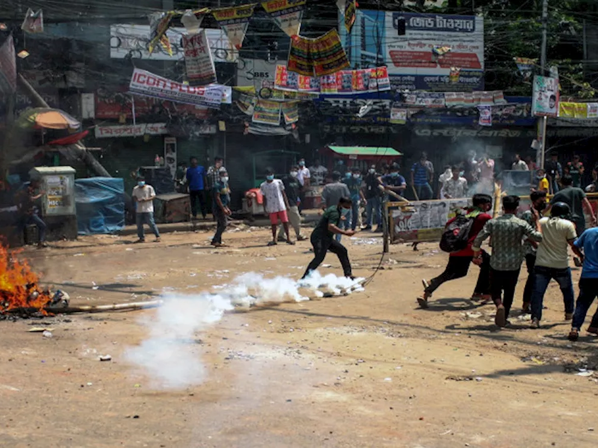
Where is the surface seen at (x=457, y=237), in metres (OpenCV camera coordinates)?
(1.98, 0.17, 10.58)

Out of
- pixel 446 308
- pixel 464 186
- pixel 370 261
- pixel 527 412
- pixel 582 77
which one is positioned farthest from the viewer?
pixel 582 77

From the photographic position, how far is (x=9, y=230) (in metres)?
18.3

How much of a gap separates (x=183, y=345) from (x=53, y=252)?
1005 centimetres

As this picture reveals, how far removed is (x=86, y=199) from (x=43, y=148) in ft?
7.57

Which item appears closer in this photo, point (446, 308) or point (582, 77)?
point (446, 308)

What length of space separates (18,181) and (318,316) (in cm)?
1282

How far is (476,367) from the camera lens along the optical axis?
7.92 m

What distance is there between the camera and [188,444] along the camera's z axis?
5363 millimetres

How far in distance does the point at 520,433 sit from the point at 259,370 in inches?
97.3

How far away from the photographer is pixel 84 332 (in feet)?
29.7

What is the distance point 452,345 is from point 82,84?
18.3 meters

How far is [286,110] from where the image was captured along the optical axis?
90.0 feet

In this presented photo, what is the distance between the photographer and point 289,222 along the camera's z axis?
1955 cm

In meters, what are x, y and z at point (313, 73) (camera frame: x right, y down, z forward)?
(0.28, -2.94, 16.44)

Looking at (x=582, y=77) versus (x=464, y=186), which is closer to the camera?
(x=464, y=186)

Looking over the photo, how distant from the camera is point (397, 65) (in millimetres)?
31083

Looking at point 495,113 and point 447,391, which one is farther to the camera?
point 495,113

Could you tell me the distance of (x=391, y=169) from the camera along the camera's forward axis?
2181 centimetres

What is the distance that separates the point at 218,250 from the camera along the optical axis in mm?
17970

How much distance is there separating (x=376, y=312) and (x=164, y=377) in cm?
422

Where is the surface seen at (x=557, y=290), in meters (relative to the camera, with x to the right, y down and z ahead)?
(3.69, 0.95, 12.16)

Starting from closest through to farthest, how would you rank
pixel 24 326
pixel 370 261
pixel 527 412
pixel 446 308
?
1. pixel 527 412
2. pixel 24 326
3. pixel 446 308
4. pixel 370 261
